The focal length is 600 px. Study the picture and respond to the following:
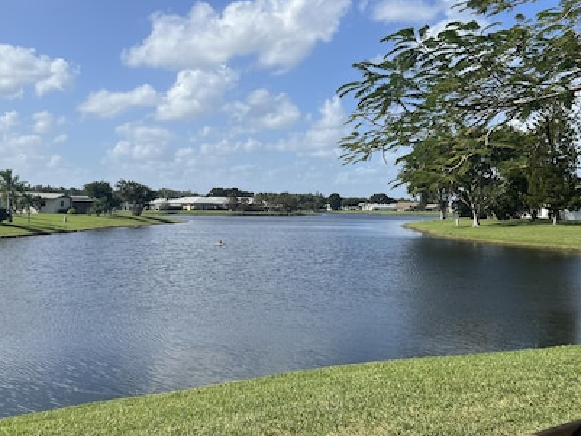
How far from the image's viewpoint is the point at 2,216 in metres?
58.6

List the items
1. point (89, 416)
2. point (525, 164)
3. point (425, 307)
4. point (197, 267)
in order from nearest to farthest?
point (525, 164) < point (89, 416) < point (425, 307) < point (197, 267)

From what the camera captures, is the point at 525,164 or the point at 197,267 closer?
the point at 525,164

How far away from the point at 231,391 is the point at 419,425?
3041mm

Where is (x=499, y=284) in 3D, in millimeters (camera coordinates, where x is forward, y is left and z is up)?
(22033, -7546, -2386)

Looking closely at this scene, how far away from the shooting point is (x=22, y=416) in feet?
25.0

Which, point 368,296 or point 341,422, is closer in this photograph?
point 341,422

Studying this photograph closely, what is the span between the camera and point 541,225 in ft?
196

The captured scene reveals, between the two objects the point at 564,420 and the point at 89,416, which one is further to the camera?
the point at 89,416

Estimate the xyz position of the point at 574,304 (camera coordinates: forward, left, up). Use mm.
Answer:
(17658, -8183, -2483)

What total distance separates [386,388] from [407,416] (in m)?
1.27

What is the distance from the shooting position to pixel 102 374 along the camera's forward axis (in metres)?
10.5

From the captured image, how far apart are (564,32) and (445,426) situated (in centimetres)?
359

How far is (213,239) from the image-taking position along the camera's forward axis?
52.3 meters

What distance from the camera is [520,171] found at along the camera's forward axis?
5.62 m

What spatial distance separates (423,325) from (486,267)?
15018mm

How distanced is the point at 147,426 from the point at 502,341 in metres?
9.00

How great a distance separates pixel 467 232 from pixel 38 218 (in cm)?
5353

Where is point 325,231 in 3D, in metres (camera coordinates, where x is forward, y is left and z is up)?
(70.91, -4.09, -1.48)

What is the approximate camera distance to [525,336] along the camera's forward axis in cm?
1334

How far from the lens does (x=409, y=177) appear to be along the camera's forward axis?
5365mm

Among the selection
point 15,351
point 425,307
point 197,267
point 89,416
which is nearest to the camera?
point 89,416

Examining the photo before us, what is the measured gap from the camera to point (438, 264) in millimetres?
29927
